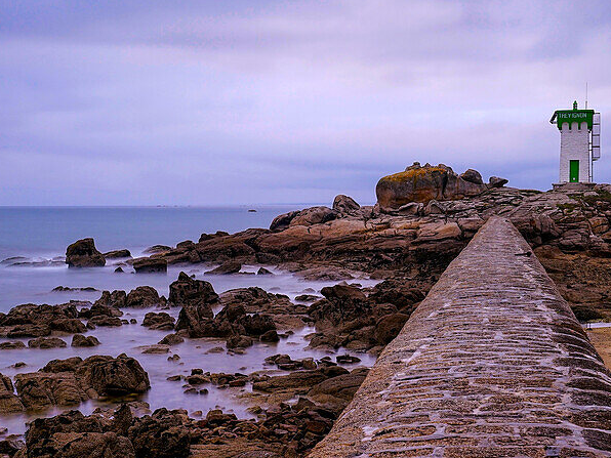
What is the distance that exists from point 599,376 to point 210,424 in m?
5.23

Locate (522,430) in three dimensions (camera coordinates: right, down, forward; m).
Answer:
(1.03, 0.96, 3.25)

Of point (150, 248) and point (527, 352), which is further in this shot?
point (150, 248)

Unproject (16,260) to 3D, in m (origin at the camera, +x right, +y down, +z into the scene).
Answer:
(-18.32, 2.05, 43.74)

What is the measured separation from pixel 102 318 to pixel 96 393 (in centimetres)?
787

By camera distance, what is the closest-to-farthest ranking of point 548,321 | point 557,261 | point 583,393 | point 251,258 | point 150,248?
point 583,393, point 548,321, point 557,261, point 251,258, point 150,248

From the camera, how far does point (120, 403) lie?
32.5 feet

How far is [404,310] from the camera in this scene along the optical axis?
14896mm

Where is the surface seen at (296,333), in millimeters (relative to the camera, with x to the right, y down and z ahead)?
(-202, 2406, 15756)

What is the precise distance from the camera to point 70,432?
6596mm

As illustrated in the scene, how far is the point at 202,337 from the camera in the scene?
1503cm

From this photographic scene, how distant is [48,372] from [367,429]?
30.6 feet

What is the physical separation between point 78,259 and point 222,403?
1211 inches

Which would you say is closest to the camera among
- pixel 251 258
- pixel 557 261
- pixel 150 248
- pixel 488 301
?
pixel 488 301

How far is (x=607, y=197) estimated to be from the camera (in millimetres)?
33017

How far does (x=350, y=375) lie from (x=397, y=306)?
6.31 m

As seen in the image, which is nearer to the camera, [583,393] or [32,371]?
[583,393]

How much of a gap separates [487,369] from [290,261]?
29.0 meters

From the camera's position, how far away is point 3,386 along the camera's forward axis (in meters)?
10.3

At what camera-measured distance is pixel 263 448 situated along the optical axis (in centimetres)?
721

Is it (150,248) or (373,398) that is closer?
(373,398)

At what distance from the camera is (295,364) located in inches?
467

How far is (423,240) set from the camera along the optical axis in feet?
98.0
